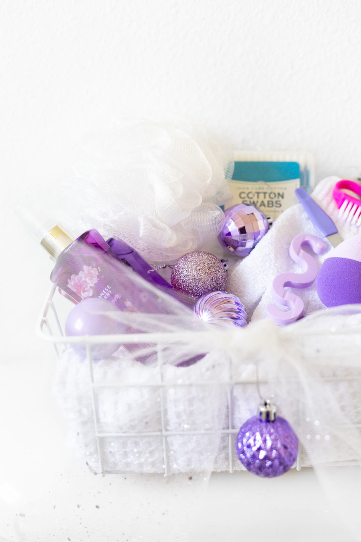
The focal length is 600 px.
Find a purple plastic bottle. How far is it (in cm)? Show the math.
Pixel: (101, 273)
Edge pixels: (20, 206), (202, 356)
Span in the image = √((202 - 20)² + (356 - 206)²) = 236 px
Physical span ≈ 17.8 cm
Depth = focal length × physical span / span in the image = 600 × 17.8 / 236 = 45.3 cm
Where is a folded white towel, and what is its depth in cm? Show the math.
Pixel: (279, 258)
Edge pixels: (244, 305), (339, 178)
Span in the image = √((339 - 244)² + (305 - 178)²) = 159 px
Physical span ≈ 13.3 cm
Depth = focal length × physical span / span in the image = 600 × 13.3 / 159 = 50.2 cm
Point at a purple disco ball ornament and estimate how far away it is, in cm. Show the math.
Pixel: (267, 443)
Edge pixels: (264, 401), (270, 477)
Span in the image = √((270 - 264)² + (477 - 401)²) = 76 px
Physical span ≈ 4.9 cm
Depth = focal length × physical span / span in the image = 600 × 4.9 / 76 = 38.7 cm
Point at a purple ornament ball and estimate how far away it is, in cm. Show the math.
Pixel: (93, 326)
Edge pixels: (86, 299), (103, 358)
Span in the image = √((103 - 86)² + (358 - 299)²) = 61 px
Physical span ≈ 4.2 cm
Depth = focal length × physical span / span in the image = 600 × 4.2 / 61 = 41.3 cm
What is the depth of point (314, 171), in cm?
55.8
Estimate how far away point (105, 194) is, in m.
0.478
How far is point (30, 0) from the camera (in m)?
0.525
